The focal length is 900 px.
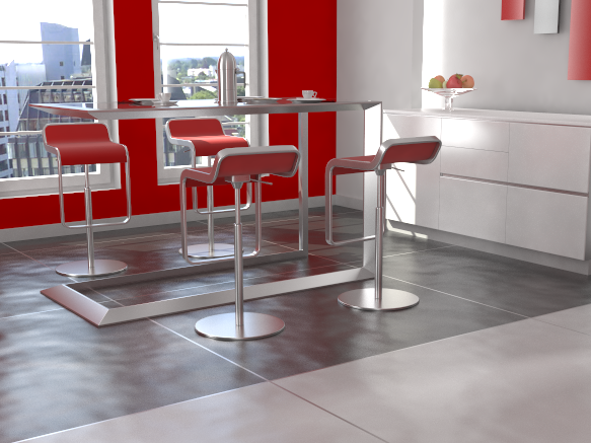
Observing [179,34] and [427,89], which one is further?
[179,34]

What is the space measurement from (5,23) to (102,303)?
100 inches

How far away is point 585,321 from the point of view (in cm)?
423

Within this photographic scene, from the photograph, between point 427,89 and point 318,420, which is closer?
point 318,420

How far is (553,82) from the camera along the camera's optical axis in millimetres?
6021

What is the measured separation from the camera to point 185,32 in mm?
6927

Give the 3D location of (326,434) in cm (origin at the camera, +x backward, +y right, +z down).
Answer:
(-296, 10, 70)

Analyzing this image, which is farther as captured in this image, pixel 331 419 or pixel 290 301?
pixel 290 301

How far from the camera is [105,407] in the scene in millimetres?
3215

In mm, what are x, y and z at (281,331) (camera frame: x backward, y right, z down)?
(-4105, -65, 506)

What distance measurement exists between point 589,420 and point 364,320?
1.41 metres

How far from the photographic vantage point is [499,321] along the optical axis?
424cm

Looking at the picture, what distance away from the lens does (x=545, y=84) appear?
6.08m

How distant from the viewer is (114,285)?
4986mm

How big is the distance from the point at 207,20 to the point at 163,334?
11.8 feet

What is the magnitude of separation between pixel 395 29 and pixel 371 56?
36 cm

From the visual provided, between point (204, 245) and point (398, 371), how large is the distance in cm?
269

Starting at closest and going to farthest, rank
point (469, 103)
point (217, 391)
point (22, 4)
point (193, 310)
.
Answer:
point (217, 391)
point (193, 310)
point (22, 4)
point (469, 103)

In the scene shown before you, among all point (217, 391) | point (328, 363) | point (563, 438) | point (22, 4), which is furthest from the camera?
point (22, 4)

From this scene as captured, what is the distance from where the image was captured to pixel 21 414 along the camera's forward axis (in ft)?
10.4

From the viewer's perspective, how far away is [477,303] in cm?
457

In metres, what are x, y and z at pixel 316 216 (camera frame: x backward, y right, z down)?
(-7.22, 0.17, -0.04)

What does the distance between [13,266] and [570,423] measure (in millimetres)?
3633
